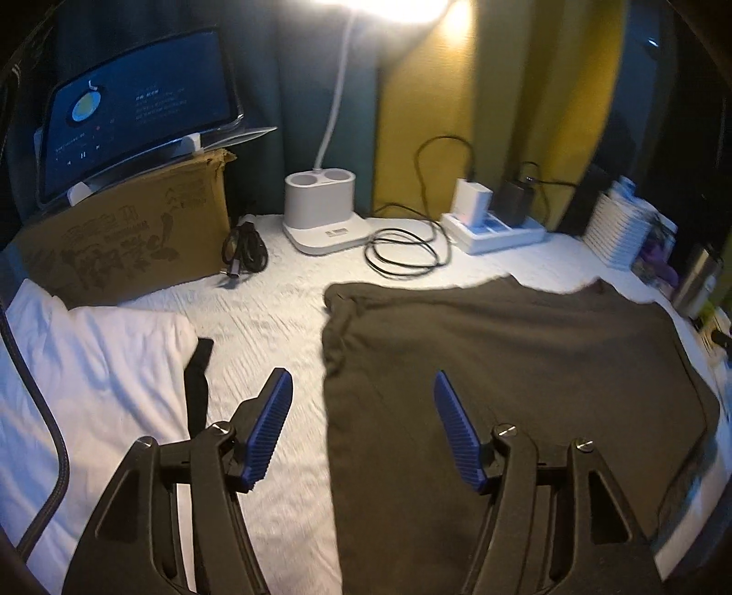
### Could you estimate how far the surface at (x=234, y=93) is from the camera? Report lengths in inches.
8.4

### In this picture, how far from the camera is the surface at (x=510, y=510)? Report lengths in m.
0.044

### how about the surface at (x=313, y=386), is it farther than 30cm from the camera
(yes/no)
No.

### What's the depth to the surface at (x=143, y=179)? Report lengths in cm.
17.7

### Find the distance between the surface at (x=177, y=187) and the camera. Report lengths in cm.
20.1

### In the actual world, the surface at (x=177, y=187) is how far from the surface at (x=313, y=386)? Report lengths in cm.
21.5

